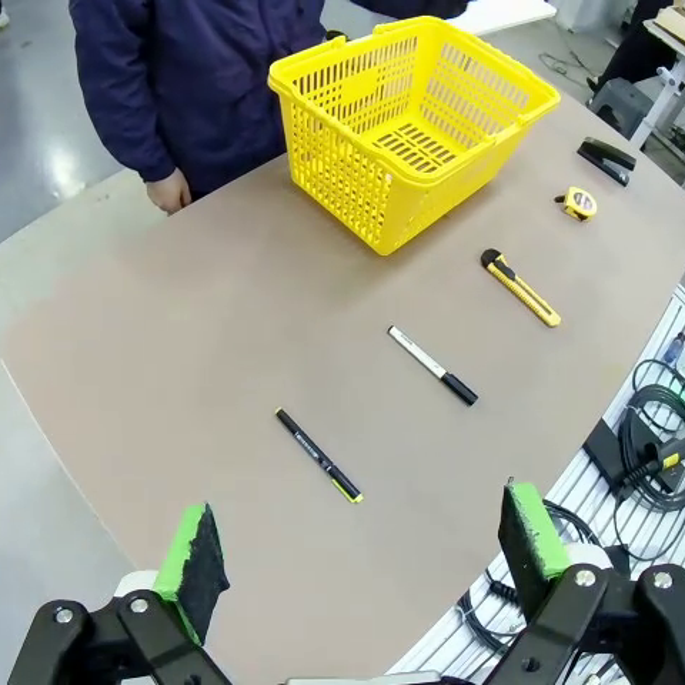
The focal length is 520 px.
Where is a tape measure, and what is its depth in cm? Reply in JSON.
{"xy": [578, 203], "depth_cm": 78.0}
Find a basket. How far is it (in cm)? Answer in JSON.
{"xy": [407, 114], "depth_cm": 81.6}
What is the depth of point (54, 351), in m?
0.567
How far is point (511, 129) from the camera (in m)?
0.578
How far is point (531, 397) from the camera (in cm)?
61.6
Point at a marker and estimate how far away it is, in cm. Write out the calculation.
Pixel: (443, 374)
Opposite edges: (389, 327), (474, 401)
Apparent size = sqrt((474 - 389)**2 + (401 - 327)**2) = 113 px
True size ~ 13.7 cm
Depth = focal length * true size / apparent size = 520 * 13.7 / 113 = 63.0 cm
